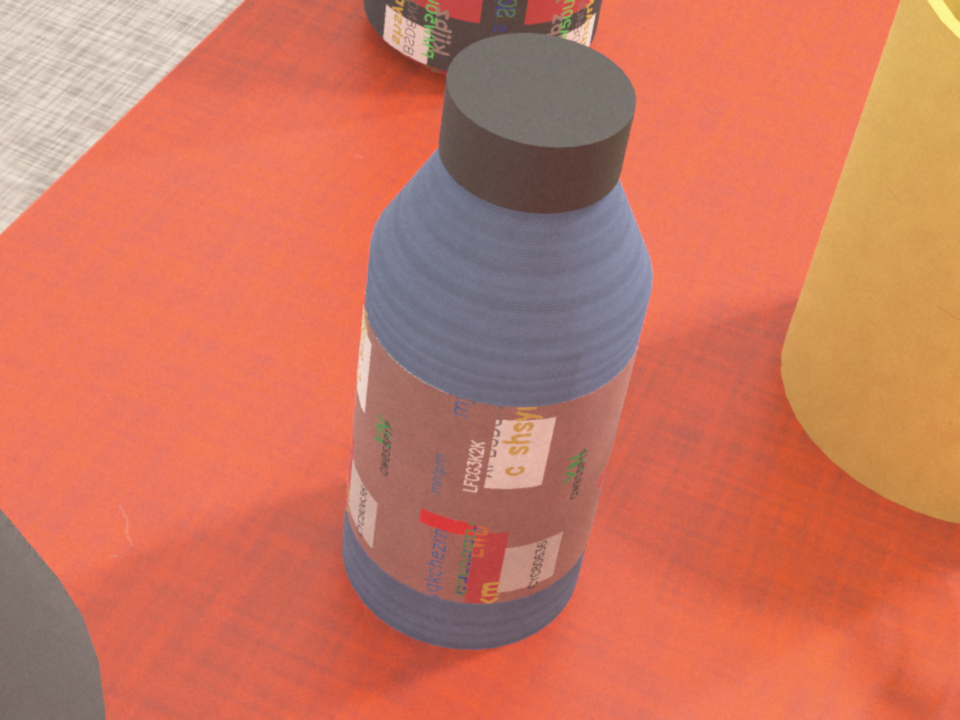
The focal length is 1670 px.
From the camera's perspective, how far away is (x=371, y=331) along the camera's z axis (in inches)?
11.29

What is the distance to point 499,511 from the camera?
0.971 ft

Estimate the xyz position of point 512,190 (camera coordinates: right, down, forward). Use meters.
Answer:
(0.005, -0.026, 0.257)

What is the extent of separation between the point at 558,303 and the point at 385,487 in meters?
0.056

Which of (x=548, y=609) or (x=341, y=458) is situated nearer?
(x=548, y=609)

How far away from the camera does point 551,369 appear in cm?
27.2

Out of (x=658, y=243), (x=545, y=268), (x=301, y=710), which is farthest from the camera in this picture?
(x=658, y=243)

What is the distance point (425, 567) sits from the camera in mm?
310

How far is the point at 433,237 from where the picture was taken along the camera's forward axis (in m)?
0.269

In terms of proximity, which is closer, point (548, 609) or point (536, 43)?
point (536, 43)

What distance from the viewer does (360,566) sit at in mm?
325

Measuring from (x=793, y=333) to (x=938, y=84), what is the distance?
0.087m

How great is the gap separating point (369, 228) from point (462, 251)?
148 millimetres

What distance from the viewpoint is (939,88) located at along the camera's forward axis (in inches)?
12.24

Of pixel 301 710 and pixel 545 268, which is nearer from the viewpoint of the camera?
pixel 545 268

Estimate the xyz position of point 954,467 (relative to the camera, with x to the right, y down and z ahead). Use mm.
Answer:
(100, 23, 353)

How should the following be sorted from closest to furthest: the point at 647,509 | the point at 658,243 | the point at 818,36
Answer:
the point at 647,509
the point at 658,243
the point at 818,36

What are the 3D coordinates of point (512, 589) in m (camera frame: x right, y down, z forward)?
(0.006, 0.043, 0.314)

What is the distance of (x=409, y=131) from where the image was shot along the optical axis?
440 millimetres

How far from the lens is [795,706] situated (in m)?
0.325

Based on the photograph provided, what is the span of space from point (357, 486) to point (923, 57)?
5.24 inches

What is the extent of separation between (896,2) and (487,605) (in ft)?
0.929

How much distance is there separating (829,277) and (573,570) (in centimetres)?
8.8
